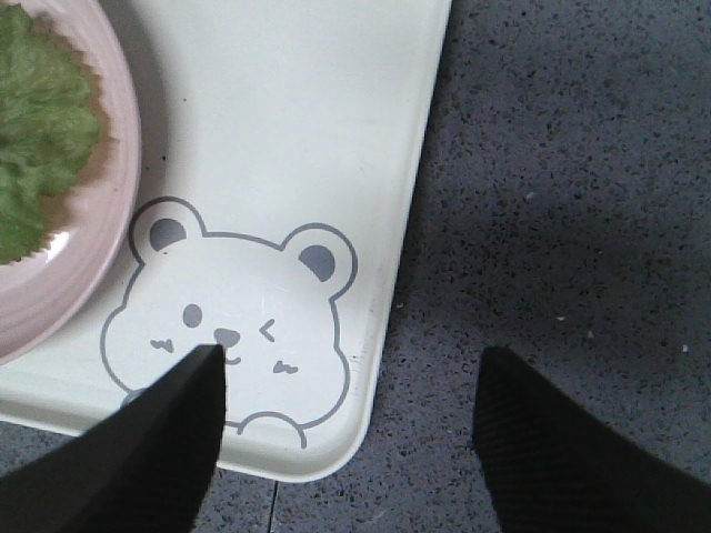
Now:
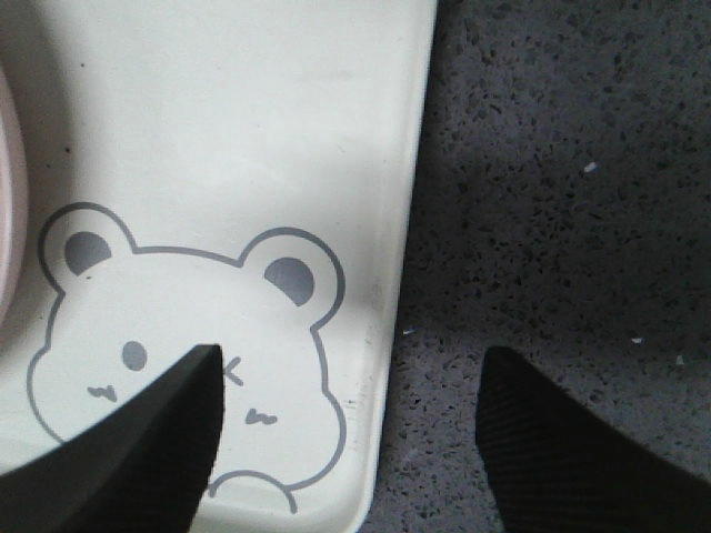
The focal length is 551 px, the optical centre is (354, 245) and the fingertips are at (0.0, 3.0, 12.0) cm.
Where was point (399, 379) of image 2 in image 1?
[391, 342]
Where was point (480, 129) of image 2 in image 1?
[458, 164]
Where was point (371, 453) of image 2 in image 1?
[367, 400]
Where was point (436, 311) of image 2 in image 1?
[421, 291]
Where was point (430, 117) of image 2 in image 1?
[425, 154]
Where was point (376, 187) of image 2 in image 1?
[384, 199]
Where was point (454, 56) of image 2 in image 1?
[443, 115]
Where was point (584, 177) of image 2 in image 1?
[526, 201]
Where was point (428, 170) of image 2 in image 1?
[421, 190]
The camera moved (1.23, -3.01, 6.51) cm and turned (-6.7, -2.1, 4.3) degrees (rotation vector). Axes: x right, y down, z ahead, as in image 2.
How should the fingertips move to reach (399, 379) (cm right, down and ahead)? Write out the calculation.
Match in image 1: (391, 342)
Lens distortion: small
Corrected for the turn = (391, 342) rotated by (6.7, 2.1, -4.3) degrees = (415, 273)
Disparity in y = 273 - 379 = -106 px
Pixels from centre = 273 - 245 = 28 px
Depth = (focal length * move down - pixels from centre * move ahead) / disparity = (551 * (-3.01) - 28 * 6.51) / (-106) = (-1658.51 - 182.28) / (-106) = -1840.79 / (-106) = 17.4 cm
Right of the camera = (x - centre x) * depth / focal length = (399 - 354) * 17.4 / 551 = 1.4 cm
Down from the camera = (y - centre y) * depth / focal length = (379 - 245) * 17.4 / 551 = 4.2 cm
Offset = (right, down, depth) - fingertips = (1.4, 4.2, 17.4) - (0.0, 3.0, 12.0) = (1.4, 1.2, 5.4) cm
Between the fingers? no
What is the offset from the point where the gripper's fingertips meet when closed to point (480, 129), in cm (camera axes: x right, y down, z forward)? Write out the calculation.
Match in image 1: (458, 164)
Lens distortion: small
Corrected for the turn = (458, 164) rotated by (6.7, 2.1, -4.3) degrees = (473, 87)
Disparity in y = 87 - 129 = -42 px
Pixels from centre = 87 - 245 = -158 px
Depth = (focal length * move down - pixels from centre * move ahead) / disparity = (551 * (-3.01) - (-158) * 6.51) / (-42) = (-1658.51 - (-1028.58)) / (-42) = -629.93 / (-42) = 15.0 cm
Right of the camera = (x - centre x) * depth / focal length = (480 - 354) * 15.0 / 551 = 3.4 cm
Down from the camera = (y - centre y) * depth / focal length = (129 - 245) * 15.0 / 551 = -3.2 cm
Offset = (right, down, depth) - fingertips = (3.4, -3.2, 15.0) - (0.0, 3.0, 12.0) = (3.4, -6.2, 3.0) cm
Between the fingers? no
